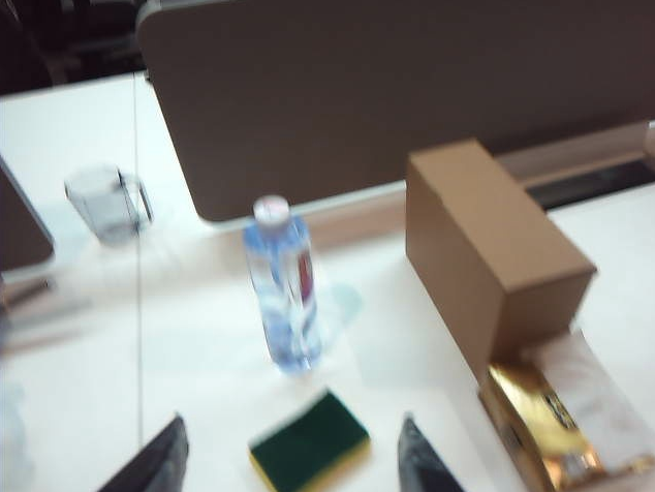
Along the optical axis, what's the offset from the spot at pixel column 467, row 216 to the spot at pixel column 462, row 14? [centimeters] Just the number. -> 13.3
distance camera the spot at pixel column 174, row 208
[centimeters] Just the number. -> 81.9
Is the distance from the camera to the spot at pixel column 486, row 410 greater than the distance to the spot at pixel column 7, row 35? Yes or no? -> No
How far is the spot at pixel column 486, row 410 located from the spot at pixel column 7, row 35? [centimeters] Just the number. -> 228.7
